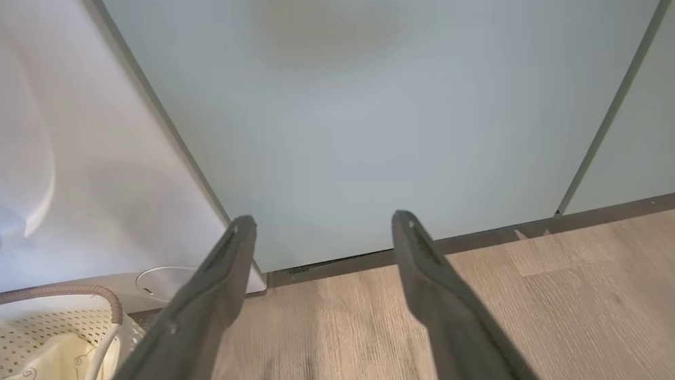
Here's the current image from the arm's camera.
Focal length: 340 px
1. How far away from the viewer does the washing machine seen at (95, 141) sit? Use mm.
Judging by eye, the washing machine seen at (95, 141) is 278 mm from the camera.
2. How far from the camera would you say the pale-green cabinet door seen at (367, 72) is? Use mm.
The distance from the camera to the pale-green cabinet door seen at (367, 72) is 270 mm.
3. Can you estimate how far the pale-green cabinet door seen at (367, 72) is from the washing machine seen at (95, 141)? Use mm.
The estimated distance from the pale-green cabinet door seen at (367, 72) to the washing machine seen at (95, 141) is 242 mm.
4. For the surface at (37, 260) and the surface at (238, 0), which is farther from the camera?
Out of the surface at (37, 260) and the surface at (238, 0), the one further from the camera is the surface at (37, 260).
5. ok so the surface at (492, 350) and the surface at (348, 97), which one is further away from the camera in this shot
Comparing the surface at (492, 350) with the surface at (348, 97), the object at greater depth is the surface at (348, 97).
6. Tell me whether the surface at (390, 112) is closer to the camera than the surface at (182, 18). Write 1 for yes and 0 for no.
0
7. Need depth of the surface at (495, 67) from the camera. Use mm.
The photo places the surface at (495, 67) at a depth of 284 mm.
8. Please compute the straight-line distance between the surface at (37, 260) and the surface at (348, 97). Use mm.
distance from the surface at (37, 260) to the surface at (348, 97) is roughly 429 mm
